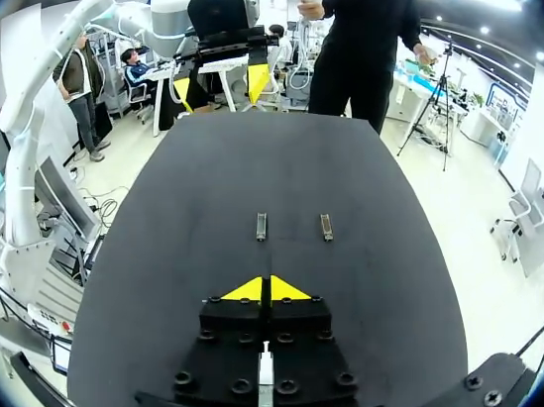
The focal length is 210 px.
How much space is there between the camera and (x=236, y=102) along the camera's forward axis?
2.201m

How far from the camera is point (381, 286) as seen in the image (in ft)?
0.886

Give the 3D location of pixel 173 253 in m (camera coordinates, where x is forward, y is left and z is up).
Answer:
(0.314, 0.162, -0.082)

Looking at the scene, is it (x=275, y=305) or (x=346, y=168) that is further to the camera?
(x=346, y=168)

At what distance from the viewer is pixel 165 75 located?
61.56 inches

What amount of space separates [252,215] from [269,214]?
0.097 feet

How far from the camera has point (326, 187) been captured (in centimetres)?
41.4

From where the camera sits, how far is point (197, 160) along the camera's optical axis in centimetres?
47.5

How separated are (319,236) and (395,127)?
2.879m

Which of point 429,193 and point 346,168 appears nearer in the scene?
point 346,168

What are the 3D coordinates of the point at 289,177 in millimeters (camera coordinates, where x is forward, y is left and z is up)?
(432, -37, 53)

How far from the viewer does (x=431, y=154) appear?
2.041 meters

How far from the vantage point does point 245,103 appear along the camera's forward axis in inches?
87.16

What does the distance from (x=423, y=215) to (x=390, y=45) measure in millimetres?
808

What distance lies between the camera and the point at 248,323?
2.75 inches

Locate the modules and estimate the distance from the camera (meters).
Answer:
[261, 227], 0.348 meters

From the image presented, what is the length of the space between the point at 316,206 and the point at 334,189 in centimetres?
6.2

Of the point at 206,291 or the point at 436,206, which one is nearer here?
the point at 206,291
